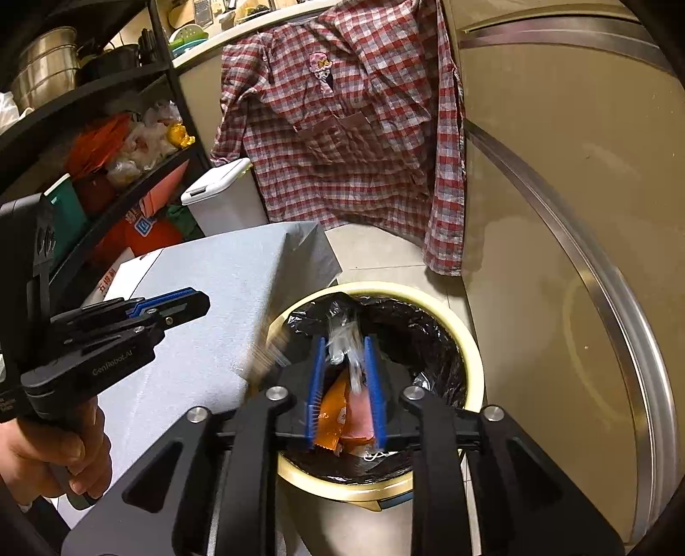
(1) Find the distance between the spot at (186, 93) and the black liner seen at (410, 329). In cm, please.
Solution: The distance is about 103.7 cm.
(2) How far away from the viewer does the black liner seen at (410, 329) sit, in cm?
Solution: Depth: 35.2 cm.
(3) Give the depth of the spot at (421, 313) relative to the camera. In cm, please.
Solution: 33.4 cm or so.
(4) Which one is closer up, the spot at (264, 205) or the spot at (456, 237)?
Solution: The spot at (456, 237) is in front.
